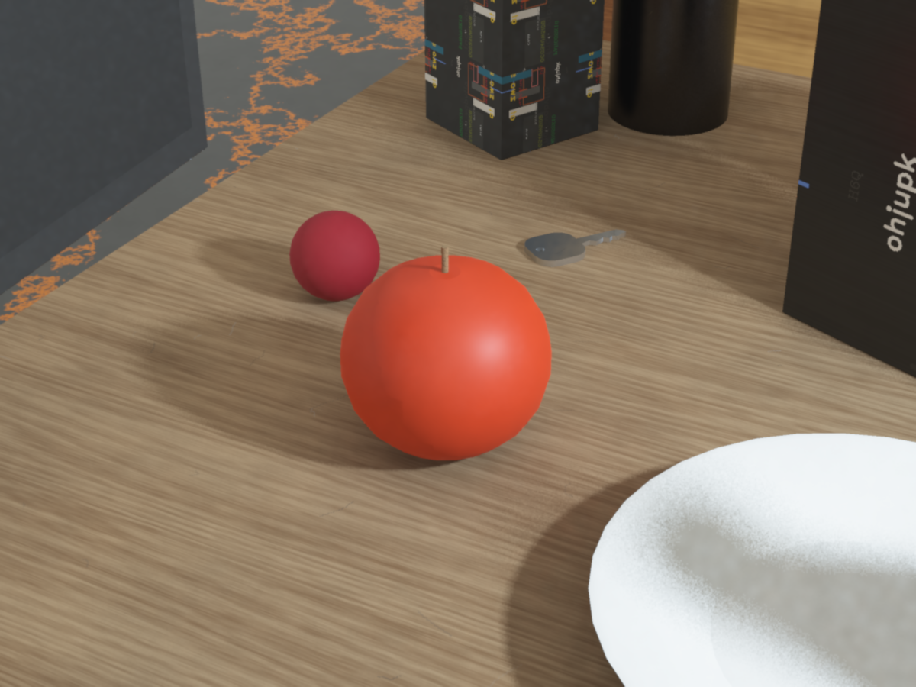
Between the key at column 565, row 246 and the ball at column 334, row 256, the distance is 4.7 in.
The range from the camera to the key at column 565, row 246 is 28.0 in.
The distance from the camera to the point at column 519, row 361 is 21.2 in.
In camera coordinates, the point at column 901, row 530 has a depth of 20.7 in.
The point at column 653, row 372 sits 24.6 in from the camera.
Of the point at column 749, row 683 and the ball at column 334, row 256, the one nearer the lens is the point at column 749, row 683.
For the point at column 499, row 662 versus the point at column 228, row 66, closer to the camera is the point at column 499, row 662.
